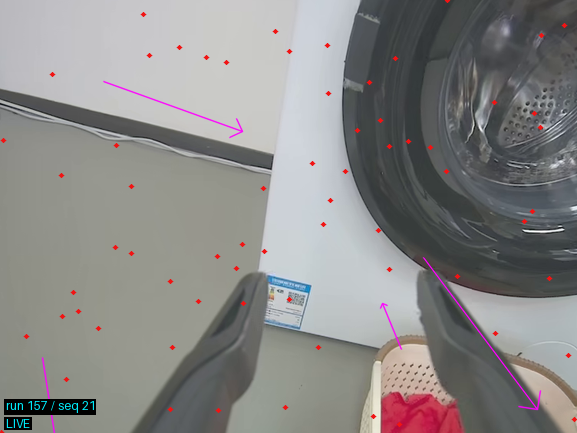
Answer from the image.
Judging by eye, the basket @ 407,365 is 50.6 cm from the camera.
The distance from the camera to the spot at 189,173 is 99.5 cm.
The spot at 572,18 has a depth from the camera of 32.1 cm.
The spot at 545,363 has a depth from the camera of 51.6 cm.
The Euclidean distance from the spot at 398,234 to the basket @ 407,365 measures 21.0 cm.
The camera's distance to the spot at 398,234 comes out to 42.8 cm.
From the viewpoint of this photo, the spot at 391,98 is 35.5 cm away.
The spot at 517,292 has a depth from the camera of 43.3 cm.
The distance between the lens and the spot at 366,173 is 39.5 cm.
